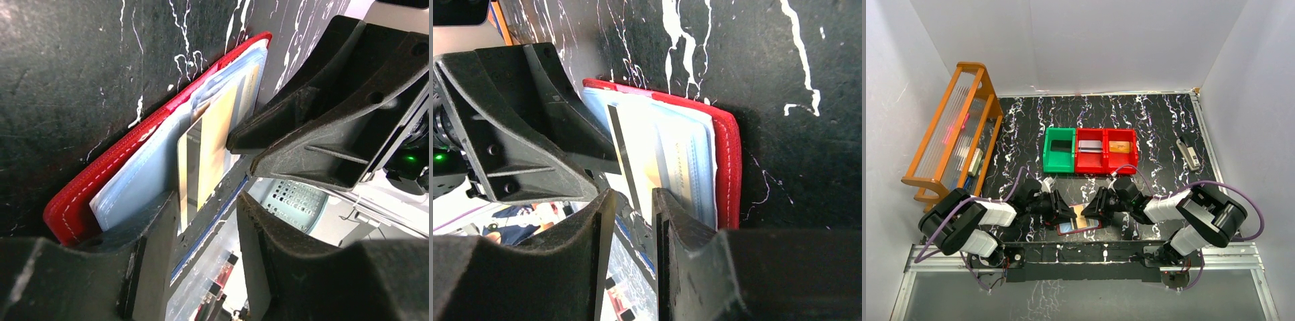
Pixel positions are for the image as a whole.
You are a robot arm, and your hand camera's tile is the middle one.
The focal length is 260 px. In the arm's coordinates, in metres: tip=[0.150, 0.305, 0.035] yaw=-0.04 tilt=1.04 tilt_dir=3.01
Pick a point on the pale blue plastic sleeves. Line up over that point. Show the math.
Pale blue plastic sleeves: at (690, 157)
Where the gripper would land: (652, 183)
Offset right in the picture ≈ 0.025 m
Offset up in the picture ≈ 0.042 m
Picture right, in the arm's axes = (cos(yaw), sin(yaw)) = (cos(-0.04), sin(-0.04)) = (0.999, -0.040)
Picture up, in the arm's axes = (-sin(yaw), cos(yaw)) = (0.040, 0.999)
Move = offset right × picture right + offset up × picture up = 0.025 × (0.999, -0.040) + 0.042 × (0.040, 0.999) = (0.027, 0.041) m
New position = tip + move = (0.150, 0.305) + (0.027, 0.041) = (0.177, 0.346) m
Length of the move = √(0.027² + 0.041²) = 0.049 m
Lined up before the move (within 0.02 m)? 0.049 ≥ 0.02, so no
